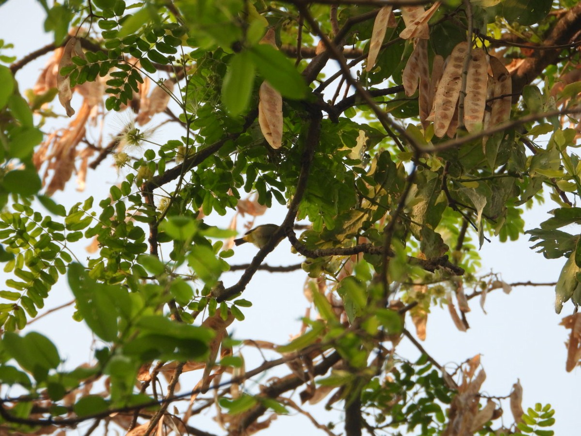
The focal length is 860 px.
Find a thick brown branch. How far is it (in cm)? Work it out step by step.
Position in the image: (375, 250)
Edge pixels: (288, 238), (462, 270)
Span in the image = sqrt((462 - 288)**2 + (270 - 238)**2) = 177 px
Real span ~ 30.9 cm
Distance from the camera = focal length * real span / span in the image = 860 * 30.9 / 177 = 150.1 cm
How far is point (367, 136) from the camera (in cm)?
183.0
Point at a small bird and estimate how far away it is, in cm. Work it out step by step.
Position in the image: (258, 235)
Edge pixels: (235, 243), (278, 227)
Span in the image = sqrt((278 - 235)**2 + (243 - 227)**2) = 46 px
Real span ~ 9.8 cm
Distance from the camera = focal length * real span / span in the image = 860 * 9.8 / 46 = 183.2 cm
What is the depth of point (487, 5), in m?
1.543
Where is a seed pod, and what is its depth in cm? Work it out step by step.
Position in the image: (449, 90)
Edge pixels: (437, 136), (461, 43)
Span in the image = sqrt((461 - 437)**2 + (136 - 43)**2) = 96 px
Real span ~ 16.9 cm
Distance from the camera = focal length * real span / span in the image = 860 * 16.9 / 96 = 151.4 cm
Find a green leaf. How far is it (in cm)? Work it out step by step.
Position in the image: (96, 302)
Edge pixels: (73, 263), (115, 337)
Span in the image = sqrt((115 - 73)**2 + (337 - 263)**2) = 85 px
Real span ~ 10.6 cm
Distance from the camera = focal length * real span / span in the image = 860 * 10.6 / 85 = 107.2 cm
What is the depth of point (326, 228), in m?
1.791
